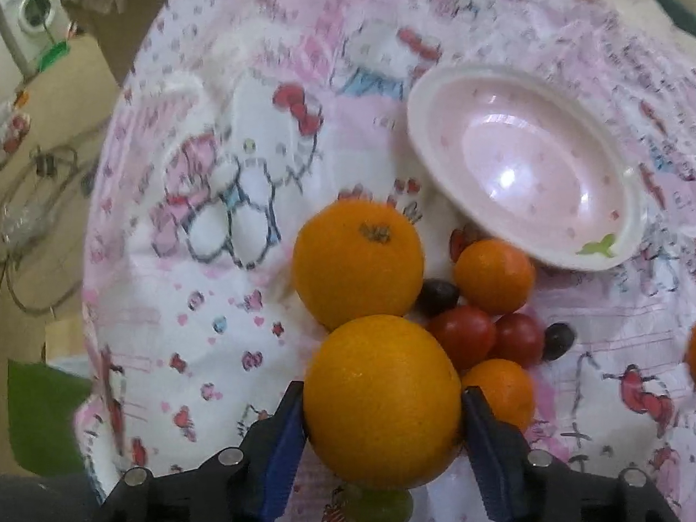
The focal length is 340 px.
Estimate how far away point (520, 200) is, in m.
0.22
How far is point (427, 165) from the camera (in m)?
0.18
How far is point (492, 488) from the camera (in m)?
0.07
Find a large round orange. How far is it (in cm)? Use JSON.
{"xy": [383, 402], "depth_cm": 9.3}
